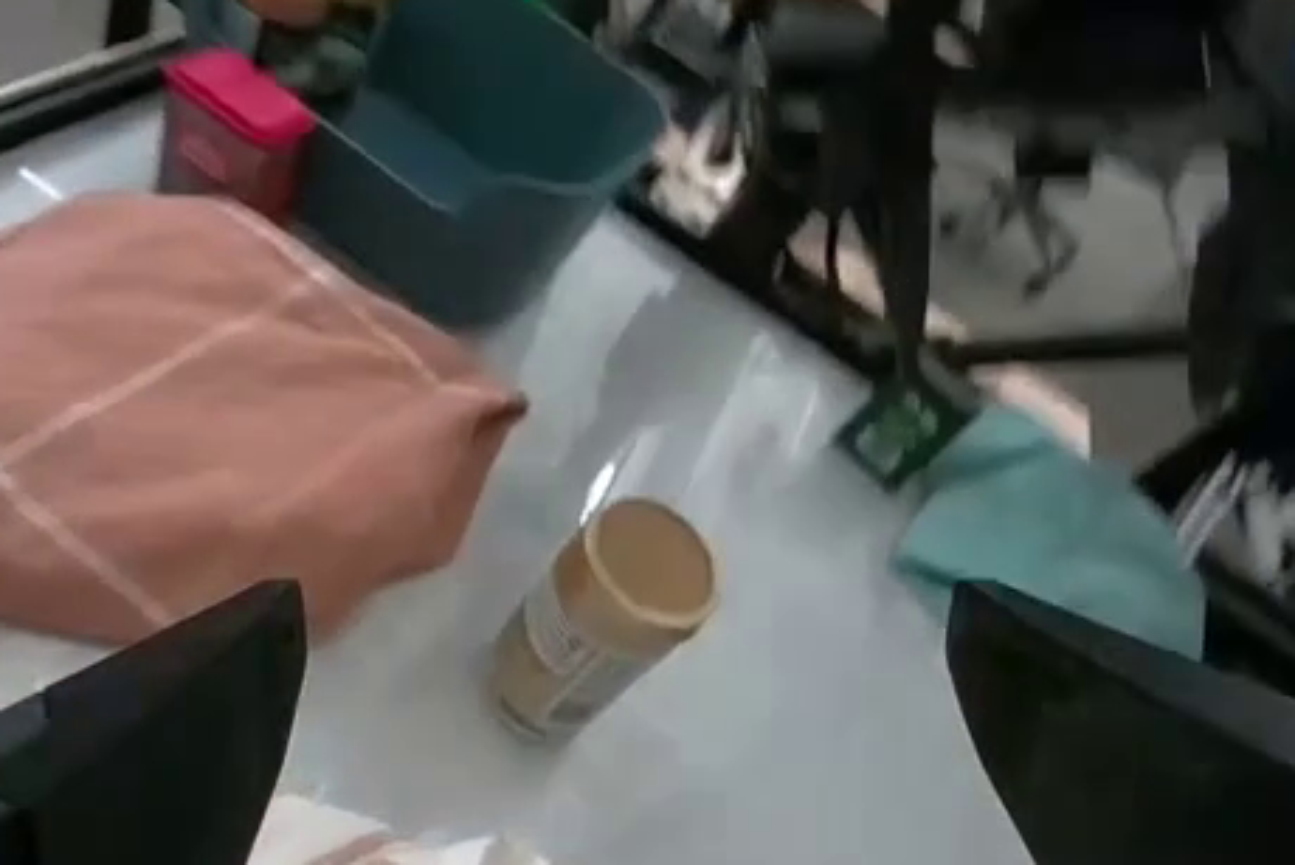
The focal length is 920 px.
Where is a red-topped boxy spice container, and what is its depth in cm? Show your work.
Location: (237, 119)
Edge pixels: (167, 113), (301, 148)
Apparent size = sqrt((301 - 167)^2 + (148 - 113)^2) = 138 px
Physical size: about 6.9 cm
Depth = focal length * physical size / apparent size = 920 * 6.9 / 138 = 46.0 cm
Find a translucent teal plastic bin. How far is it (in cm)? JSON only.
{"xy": [494, 136], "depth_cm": 63.9}
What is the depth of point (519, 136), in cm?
62.9
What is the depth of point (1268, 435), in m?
0.63
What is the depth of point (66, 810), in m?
0.06
